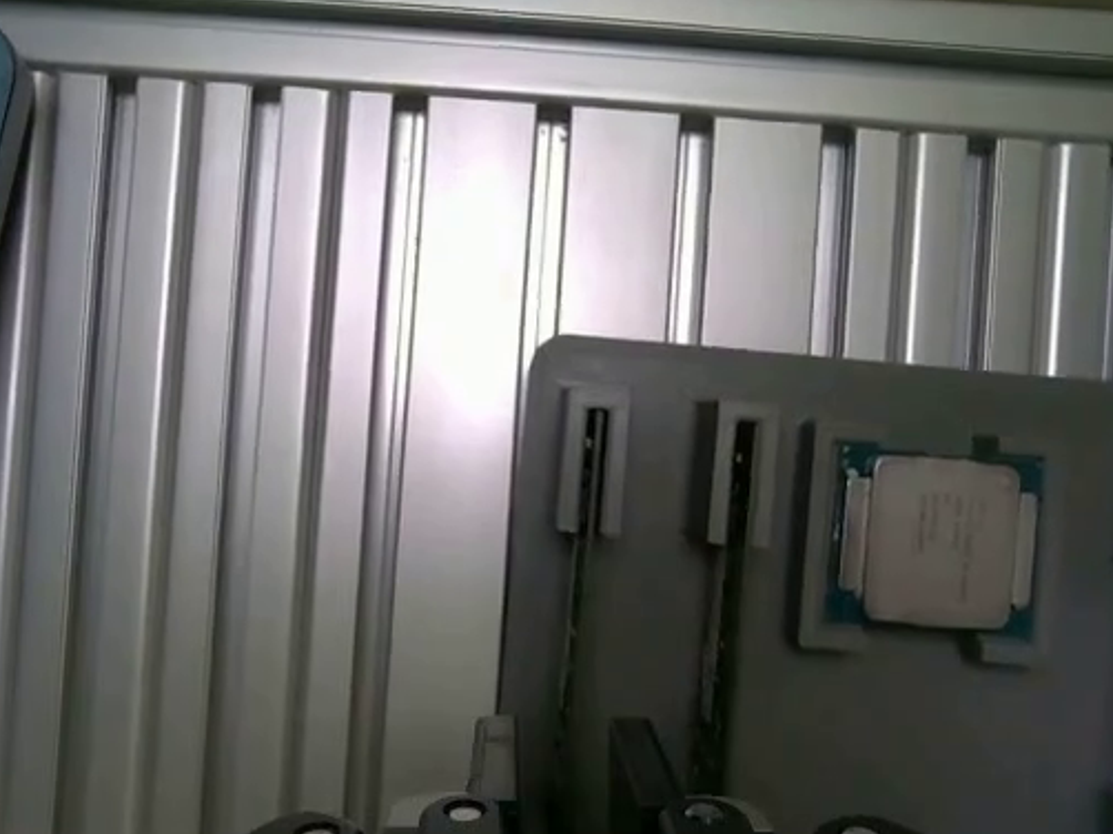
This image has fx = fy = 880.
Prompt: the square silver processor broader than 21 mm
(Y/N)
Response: Y

